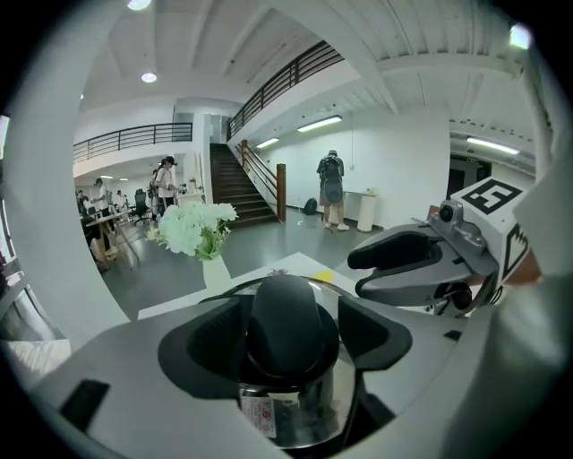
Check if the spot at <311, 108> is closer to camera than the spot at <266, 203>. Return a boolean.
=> true
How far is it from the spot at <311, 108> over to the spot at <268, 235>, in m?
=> 2.74
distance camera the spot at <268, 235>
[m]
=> 2.35
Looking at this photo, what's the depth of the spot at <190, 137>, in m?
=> 4.25
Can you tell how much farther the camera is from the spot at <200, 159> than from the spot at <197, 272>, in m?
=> 0.69
